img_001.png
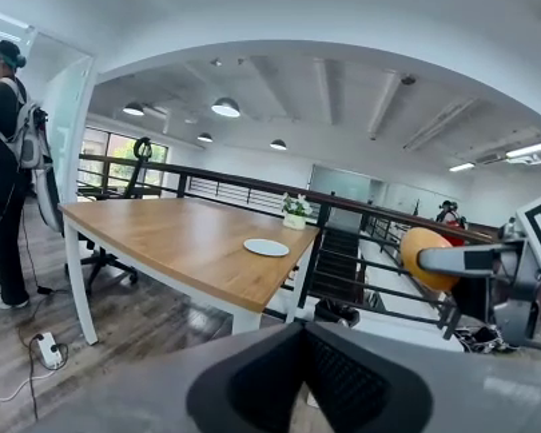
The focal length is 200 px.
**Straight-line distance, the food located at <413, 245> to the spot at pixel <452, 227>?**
1.350 meters.

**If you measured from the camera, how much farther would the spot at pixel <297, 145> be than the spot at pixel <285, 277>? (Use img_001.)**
4.893 meters.

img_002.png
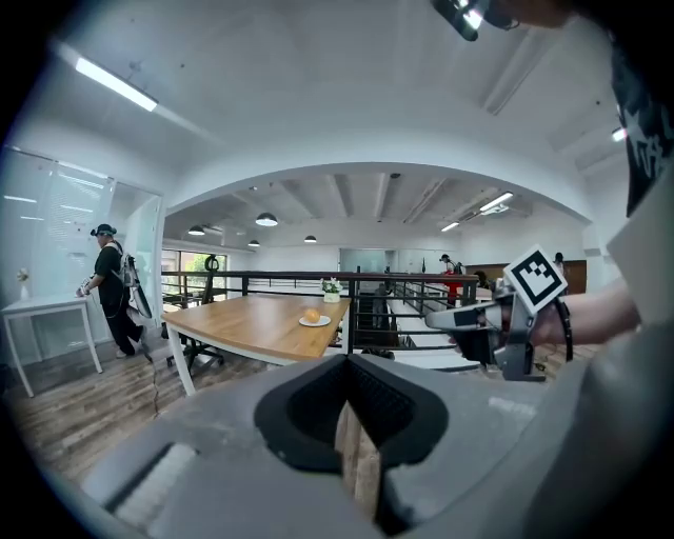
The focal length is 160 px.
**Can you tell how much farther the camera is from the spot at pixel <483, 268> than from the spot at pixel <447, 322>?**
3.745 meters.

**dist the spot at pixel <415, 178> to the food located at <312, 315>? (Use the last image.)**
3.967 meters.

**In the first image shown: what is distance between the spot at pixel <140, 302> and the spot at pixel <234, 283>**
1.221 meters.

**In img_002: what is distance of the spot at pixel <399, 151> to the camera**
1.258 meters.

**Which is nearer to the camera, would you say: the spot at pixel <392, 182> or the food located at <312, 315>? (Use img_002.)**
The food located at <312, 315>.

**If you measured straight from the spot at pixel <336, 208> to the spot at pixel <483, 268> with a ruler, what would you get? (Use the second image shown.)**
5.039 meters.

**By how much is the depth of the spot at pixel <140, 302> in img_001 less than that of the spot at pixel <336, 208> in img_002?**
3.808 meters.

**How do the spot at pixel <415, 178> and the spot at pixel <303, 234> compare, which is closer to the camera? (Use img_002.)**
The spot at pixel <415, 178>.

